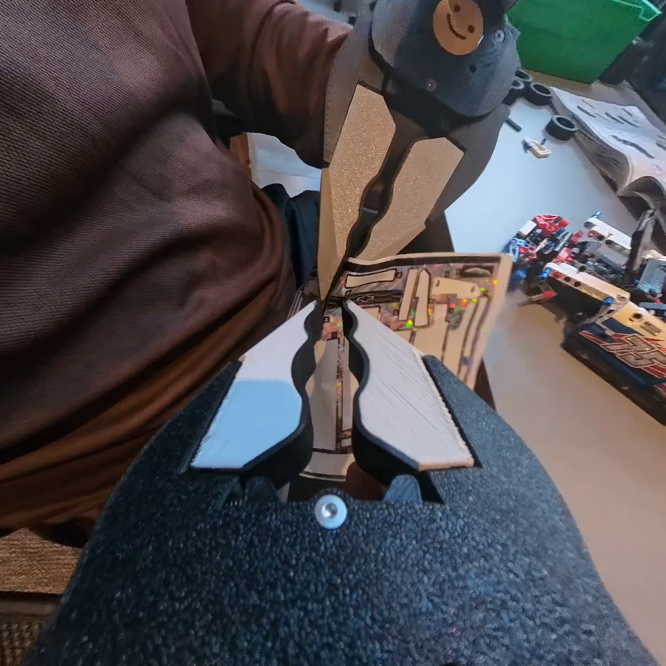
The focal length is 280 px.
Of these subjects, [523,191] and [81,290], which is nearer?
[81,290]

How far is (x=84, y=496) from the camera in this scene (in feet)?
0.66

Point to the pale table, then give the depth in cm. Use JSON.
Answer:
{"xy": [540, 414], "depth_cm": 21.7}

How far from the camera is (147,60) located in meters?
0.14

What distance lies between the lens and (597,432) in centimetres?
21.7

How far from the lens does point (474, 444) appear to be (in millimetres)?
68

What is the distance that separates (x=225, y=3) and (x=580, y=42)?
25.07 inches

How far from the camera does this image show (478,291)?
117 millimetres

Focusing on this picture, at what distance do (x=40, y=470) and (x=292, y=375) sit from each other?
0.558ft

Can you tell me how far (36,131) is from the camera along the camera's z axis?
10.2cm

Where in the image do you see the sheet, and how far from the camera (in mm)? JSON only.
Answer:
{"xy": [432, 306], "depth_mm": 124}

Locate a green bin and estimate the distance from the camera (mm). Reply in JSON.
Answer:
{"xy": [576, 36], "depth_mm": 487}

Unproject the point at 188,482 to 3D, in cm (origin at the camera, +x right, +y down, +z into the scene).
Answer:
(-3.1, 3.2, 6.0)

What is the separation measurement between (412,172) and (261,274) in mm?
126

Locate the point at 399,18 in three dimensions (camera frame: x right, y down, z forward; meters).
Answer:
(0.031, -0.144, 0.128)

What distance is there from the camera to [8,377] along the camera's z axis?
10.8 centimetres

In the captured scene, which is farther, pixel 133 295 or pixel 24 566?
pixel 24 566

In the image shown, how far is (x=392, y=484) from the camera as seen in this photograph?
59mm

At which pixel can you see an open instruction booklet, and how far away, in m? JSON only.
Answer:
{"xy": [620, 144], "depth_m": 0.391}
